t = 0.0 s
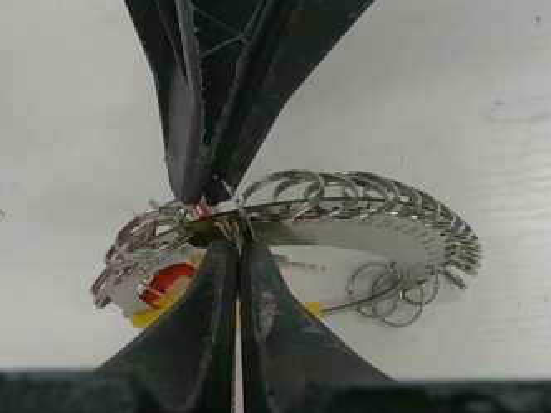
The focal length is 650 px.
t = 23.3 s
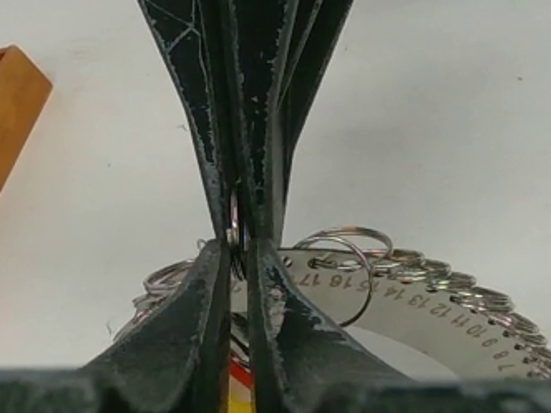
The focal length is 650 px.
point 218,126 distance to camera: 5.4 inches.
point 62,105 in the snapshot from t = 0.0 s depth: 12.7 inches.
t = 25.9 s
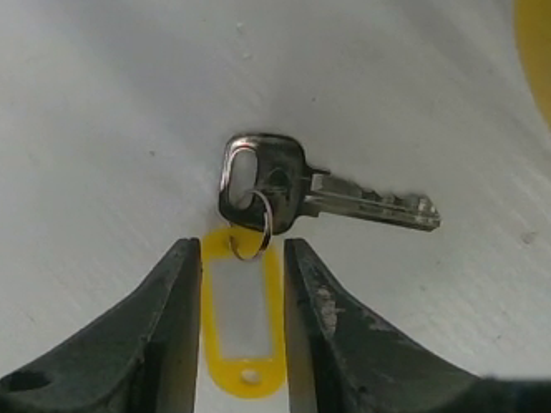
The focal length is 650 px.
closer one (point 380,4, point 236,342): Point 380,4.
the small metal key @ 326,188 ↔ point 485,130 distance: 1.5 inches.
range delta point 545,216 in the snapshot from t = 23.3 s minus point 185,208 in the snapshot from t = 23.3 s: -3.7 inches.
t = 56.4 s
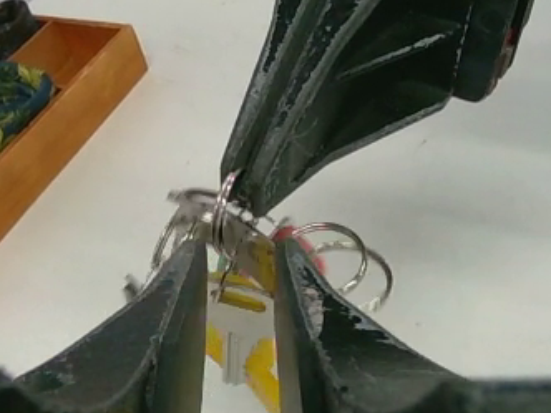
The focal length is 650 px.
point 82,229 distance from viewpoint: 17.7 inches.
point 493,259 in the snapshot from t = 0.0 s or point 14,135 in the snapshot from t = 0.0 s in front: Point 493,259 in the snapshot from t = 0.0 s.
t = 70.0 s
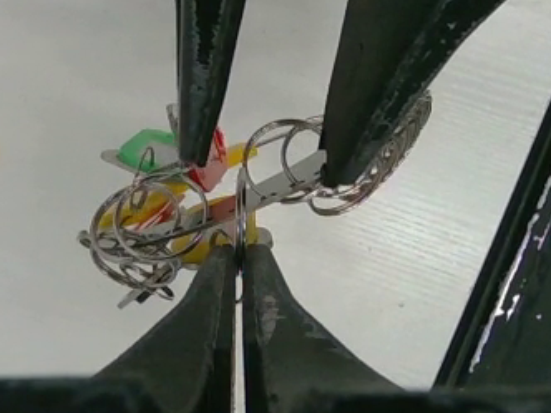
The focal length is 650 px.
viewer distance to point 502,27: 12.7 inches.
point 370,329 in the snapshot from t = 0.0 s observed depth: 10.3 inches.
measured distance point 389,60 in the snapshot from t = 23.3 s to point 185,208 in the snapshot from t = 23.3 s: 5.6 inches.
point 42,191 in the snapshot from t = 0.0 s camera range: 12.4 inches.
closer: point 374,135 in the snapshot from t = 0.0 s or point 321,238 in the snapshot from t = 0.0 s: Point 321,238 in the snapshot from t = 0.0 s.
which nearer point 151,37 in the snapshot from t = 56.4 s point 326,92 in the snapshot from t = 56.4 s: Point 326,92 in the snapshot from t = 56.4 s.
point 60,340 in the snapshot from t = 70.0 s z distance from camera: 14.6 inches.
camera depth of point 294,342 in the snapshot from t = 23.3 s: 3.5 inches.
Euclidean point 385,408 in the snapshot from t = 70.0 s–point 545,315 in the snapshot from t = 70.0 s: 14.1 inches.
